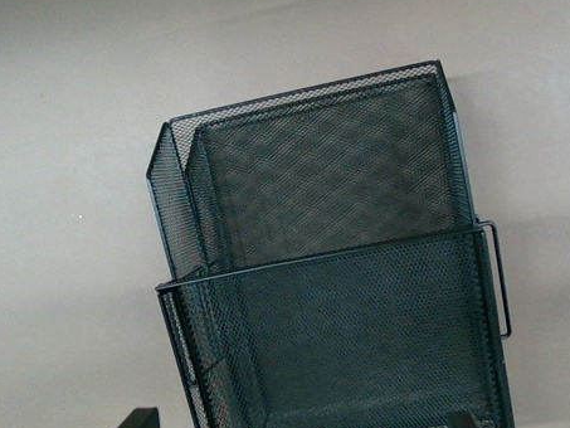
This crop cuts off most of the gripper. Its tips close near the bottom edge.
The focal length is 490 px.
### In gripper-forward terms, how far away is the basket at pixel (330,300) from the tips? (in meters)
0.347 meters ahead.

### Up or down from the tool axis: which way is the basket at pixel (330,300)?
It's down.

